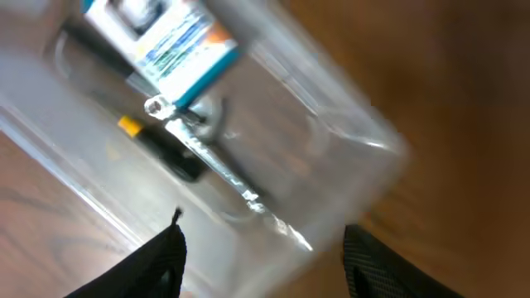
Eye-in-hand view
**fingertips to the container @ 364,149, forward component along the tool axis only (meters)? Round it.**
approximately 0.19 m

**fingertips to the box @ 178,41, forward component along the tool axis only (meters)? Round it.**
approximately 0.20 m

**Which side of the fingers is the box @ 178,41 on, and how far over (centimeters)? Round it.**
left: 8 cm

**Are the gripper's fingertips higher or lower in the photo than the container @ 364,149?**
lower

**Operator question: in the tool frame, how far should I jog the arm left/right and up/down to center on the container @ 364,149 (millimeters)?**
right: 109 mm, down: 50 mm

